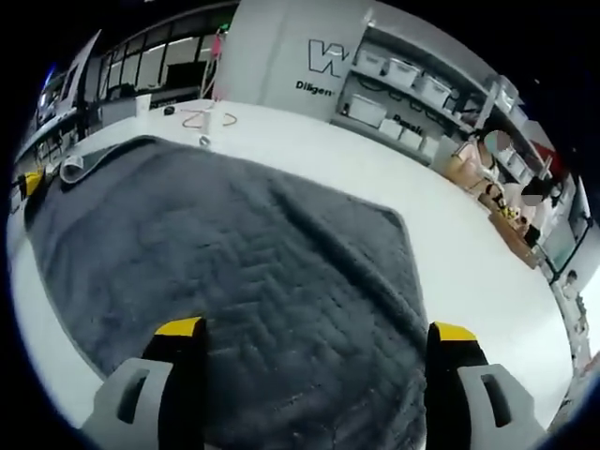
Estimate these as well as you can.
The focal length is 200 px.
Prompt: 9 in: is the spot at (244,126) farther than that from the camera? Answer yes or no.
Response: yes

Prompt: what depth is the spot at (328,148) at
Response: 0.488 m

